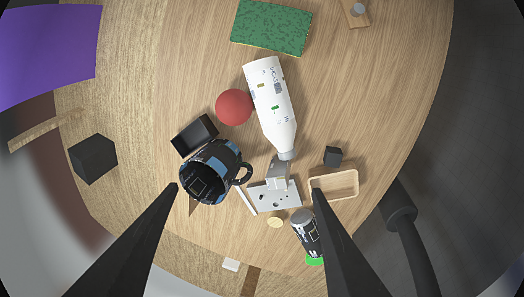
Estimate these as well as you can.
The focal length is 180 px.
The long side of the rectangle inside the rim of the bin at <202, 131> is 0.089 meters.
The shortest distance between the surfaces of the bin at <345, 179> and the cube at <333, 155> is 0.005 meters.
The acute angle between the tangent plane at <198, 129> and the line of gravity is 90 degrees.
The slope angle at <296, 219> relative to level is 90 degrees.
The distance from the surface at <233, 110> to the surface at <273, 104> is 0.057 meters.
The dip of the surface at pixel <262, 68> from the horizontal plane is 11 degrees.
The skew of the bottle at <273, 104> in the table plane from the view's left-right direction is 73 degrees.
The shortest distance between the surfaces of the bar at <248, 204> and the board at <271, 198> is 0.014 meters.
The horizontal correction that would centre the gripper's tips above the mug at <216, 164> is 0.146 meters.
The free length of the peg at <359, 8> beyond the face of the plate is 0.022 meters.
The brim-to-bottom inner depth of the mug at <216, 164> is 0.089 meters.
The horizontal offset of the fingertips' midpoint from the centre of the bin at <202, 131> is 0.172 meters.
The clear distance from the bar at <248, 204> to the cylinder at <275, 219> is 0.027 meters.
